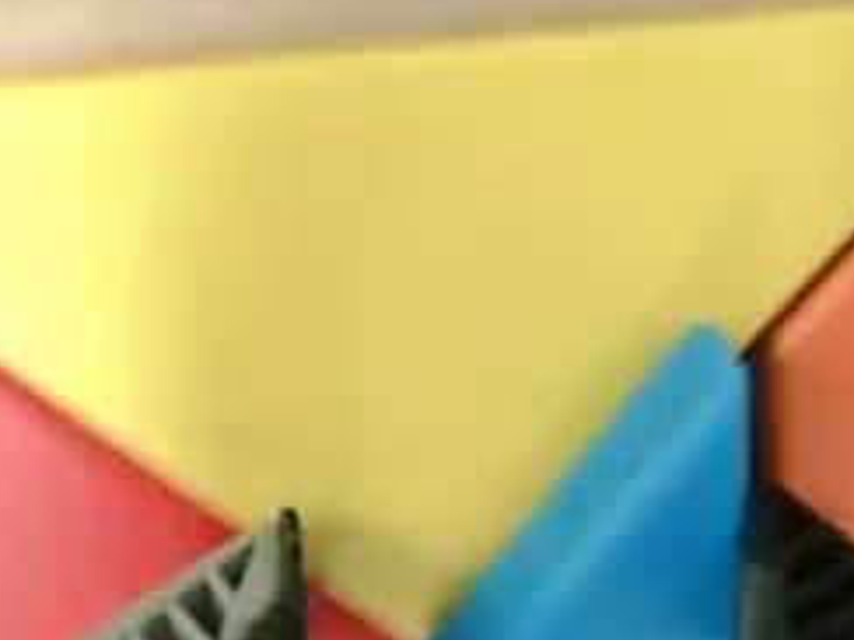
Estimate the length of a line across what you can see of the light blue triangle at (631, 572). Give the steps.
Real size ≈ 1.9 cm
Endpoints: (482, 570), (741, 575)
Size in pixels = √((741 − 482)² + (575 − 570)²) = 259 px
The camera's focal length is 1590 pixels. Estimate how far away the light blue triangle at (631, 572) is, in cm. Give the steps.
Distance = focal length × real size / size in pixels = 1590 × 1.9 / 259 = 11.7 cm
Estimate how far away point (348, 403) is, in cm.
11.5
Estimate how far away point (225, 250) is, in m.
0.109
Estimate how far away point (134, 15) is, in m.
0.103
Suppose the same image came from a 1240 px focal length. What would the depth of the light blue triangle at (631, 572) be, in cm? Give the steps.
Distance = focal length × real size / size in pixels = 1240 × 1.9 / 259 = 9.1 cm
